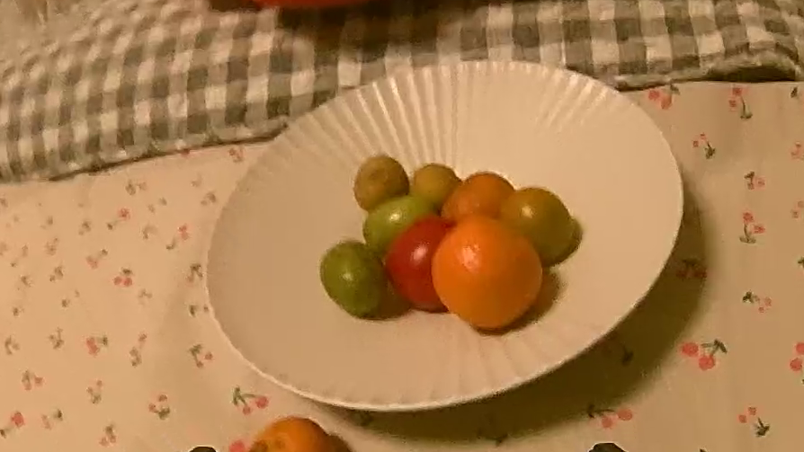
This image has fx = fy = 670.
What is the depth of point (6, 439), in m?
0.32
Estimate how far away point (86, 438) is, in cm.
30.4
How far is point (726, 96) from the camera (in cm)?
32.0
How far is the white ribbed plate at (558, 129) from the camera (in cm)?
29.3
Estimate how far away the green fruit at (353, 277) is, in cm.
28.6
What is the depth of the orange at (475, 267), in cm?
25.6
